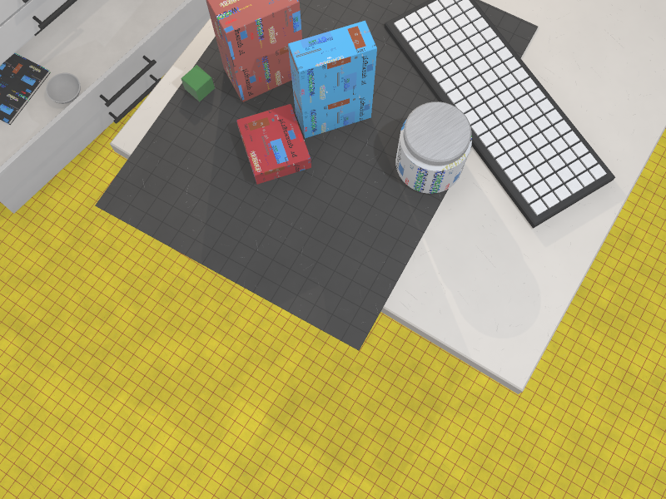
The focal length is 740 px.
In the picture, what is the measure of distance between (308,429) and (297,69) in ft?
3.498

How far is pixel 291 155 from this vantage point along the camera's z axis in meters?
0.962

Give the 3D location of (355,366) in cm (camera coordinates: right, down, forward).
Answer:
(5.4, 27.8, 176.0)

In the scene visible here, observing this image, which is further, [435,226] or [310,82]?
[435,226]

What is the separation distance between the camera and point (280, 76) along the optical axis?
100.9cm

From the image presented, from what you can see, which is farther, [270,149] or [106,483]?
[106,483]

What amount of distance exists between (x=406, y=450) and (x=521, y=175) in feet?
3.023

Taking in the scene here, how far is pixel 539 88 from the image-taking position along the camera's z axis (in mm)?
1006

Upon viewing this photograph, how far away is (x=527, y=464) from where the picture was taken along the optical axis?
66.40 inches

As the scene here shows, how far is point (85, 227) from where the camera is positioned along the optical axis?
1.876 meters

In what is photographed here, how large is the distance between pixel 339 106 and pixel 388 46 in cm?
15.8

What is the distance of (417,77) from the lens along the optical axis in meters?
1.032

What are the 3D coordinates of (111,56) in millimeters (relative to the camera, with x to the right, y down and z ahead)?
(-570, -500, 1912)

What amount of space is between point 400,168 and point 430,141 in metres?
0.078

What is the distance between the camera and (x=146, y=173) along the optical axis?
0.988 m

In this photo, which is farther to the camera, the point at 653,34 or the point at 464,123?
the point at 653,34

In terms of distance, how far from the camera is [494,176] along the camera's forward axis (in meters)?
0.981
